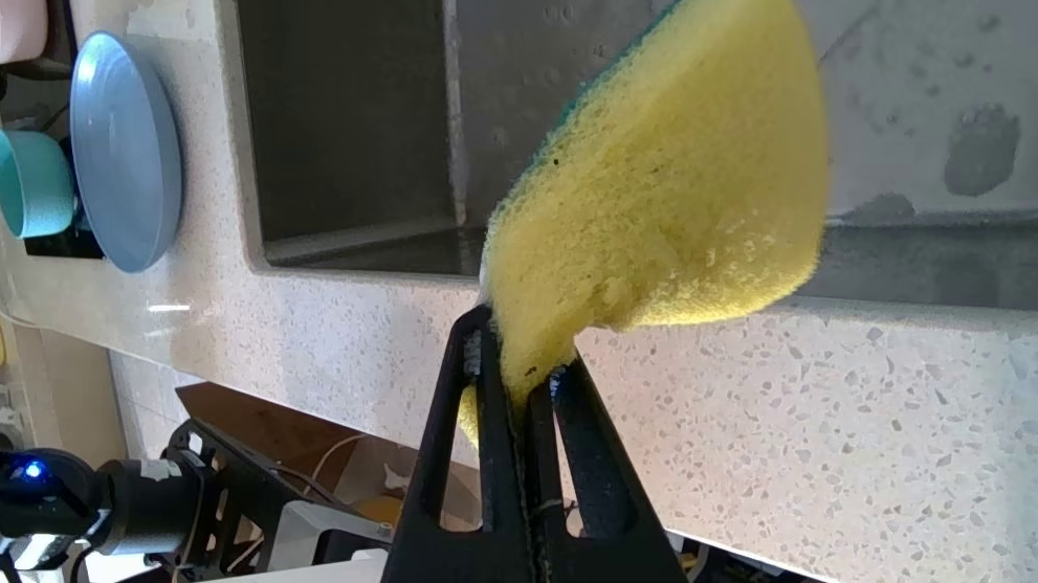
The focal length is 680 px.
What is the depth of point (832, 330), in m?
0.23
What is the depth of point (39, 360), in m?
1.16
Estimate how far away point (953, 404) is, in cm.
20.7
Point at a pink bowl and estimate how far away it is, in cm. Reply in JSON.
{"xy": [16, 28], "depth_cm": 66.3}
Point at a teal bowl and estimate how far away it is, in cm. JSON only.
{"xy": [29, 166], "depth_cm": 69.6}
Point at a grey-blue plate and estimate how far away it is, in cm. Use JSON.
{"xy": [123, 128], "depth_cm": 60.1}
